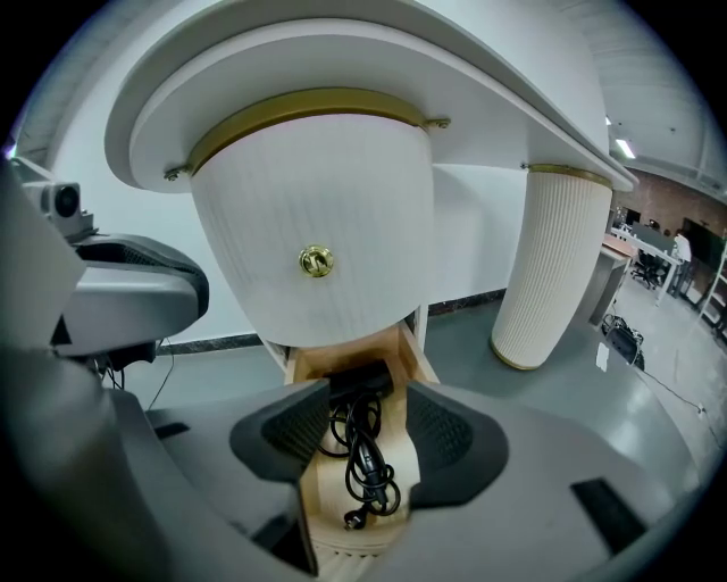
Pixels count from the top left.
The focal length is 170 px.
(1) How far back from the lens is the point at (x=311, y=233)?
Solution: Estimated at 136 mm.
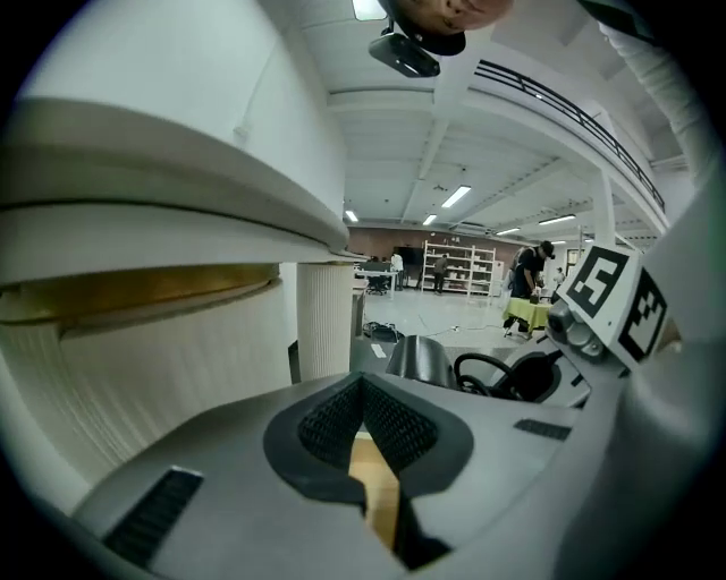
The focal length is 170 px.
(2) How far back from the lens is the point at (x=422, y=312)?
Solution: Estimated at 3616 mm.
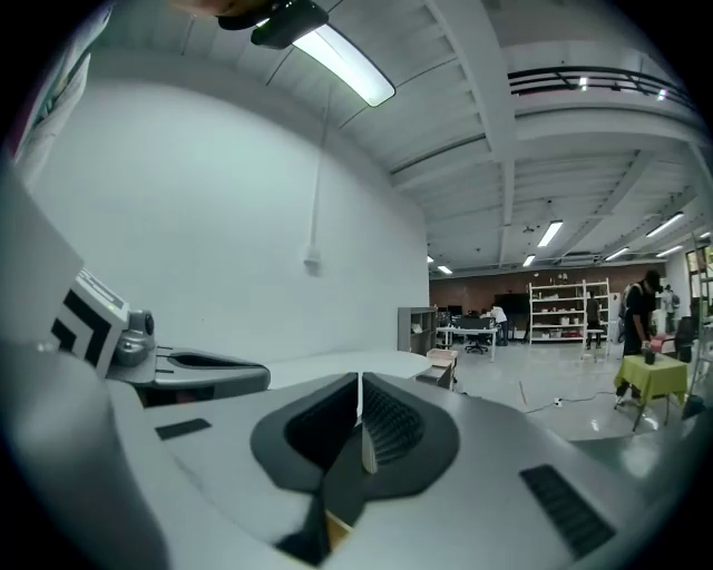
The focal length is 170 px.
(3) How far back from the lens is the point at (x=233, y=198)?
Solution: Estimated at 619 mm.
